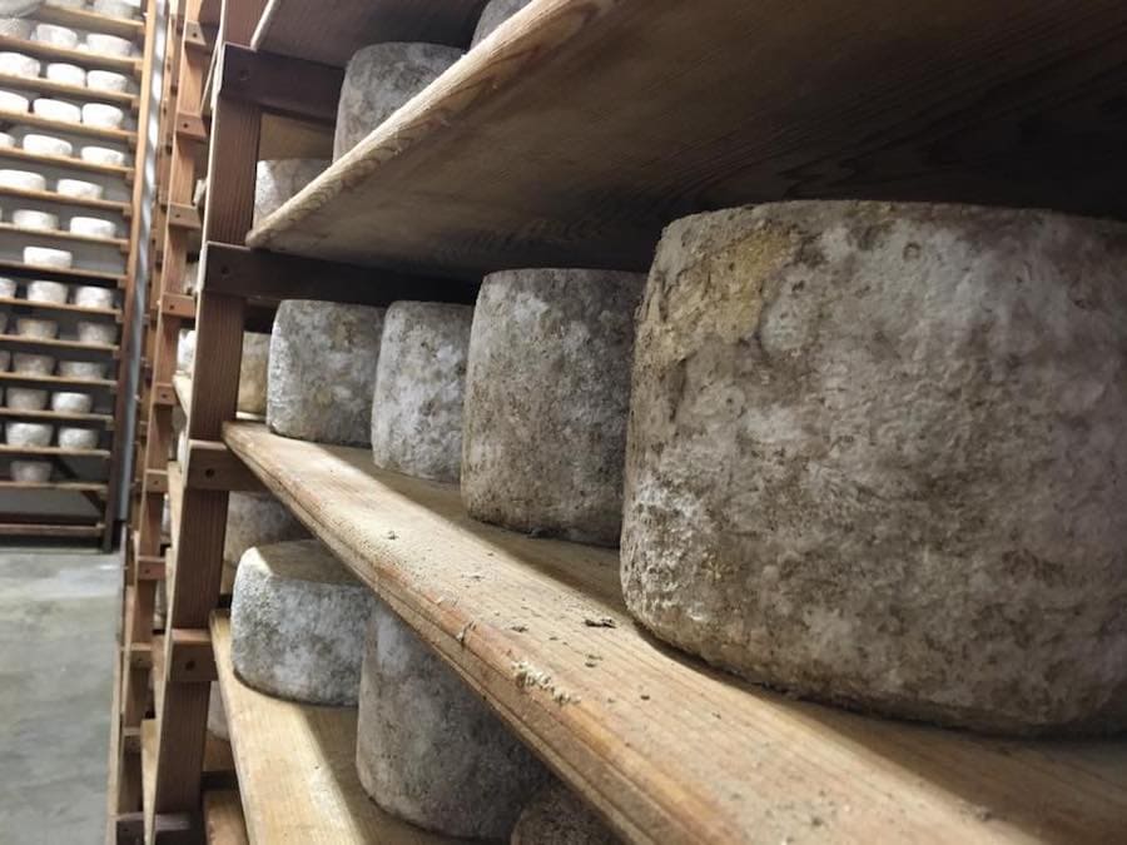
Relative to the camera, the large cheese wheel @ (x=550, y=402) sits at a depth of 85 cm.
